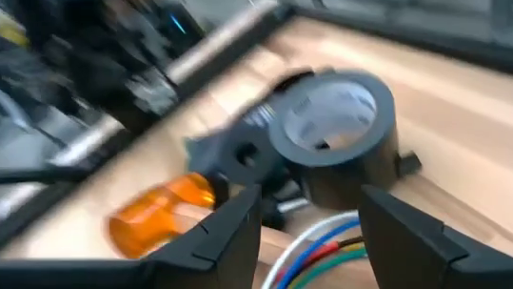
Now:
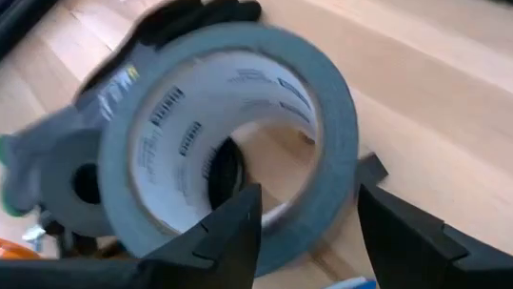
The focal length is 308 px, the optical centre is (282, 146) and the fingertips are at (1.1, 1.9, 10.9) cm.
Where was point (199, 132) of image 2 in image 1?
[311, 128]
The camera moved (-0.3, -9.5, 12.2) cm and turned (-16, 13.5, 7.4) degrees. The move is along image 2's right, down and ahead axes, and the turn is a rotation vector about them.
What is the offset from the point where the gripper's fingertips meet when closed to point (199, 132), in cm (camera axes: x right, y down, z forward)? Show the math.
Same point in image 1: (311, 128)
Lens distortion: small
Corrected for the turn = (311, 128) rotated by (16, -13.5, -7.4) degrees = (229, 38)
Shift in y = 38 − 132 = -94 px
Pixels from centre = 38 − 146 = -108 px
Depth = (focal length × move down − pixels from centre × move ahead) ÷ shift = (308 × (-9.5) − (-108) × 12.2) ÷ (-94) = (-2926 − (-1317.6)) ÷ (-94) = -1608.4 ÷ (-94) = 17.1 cm
Right of the camera = (x − centre x) × depth ÷ focal length = (199 − 282) × 17.1 ÷ 308 = -4.6 cm
Down from the camera = (y − centre y) × depth ÷ focal length = (132 − 146) × 17.1 ÷ 308 = -0.8 cm
Offset = (right, down, depth) − fingertips = (-4.6, -0.8, 17.1) − (1.1, 1.9, 10.9) = (-5.7, -2.7, 6.2) cm
If I closed now, would that point be between the fingertips? no
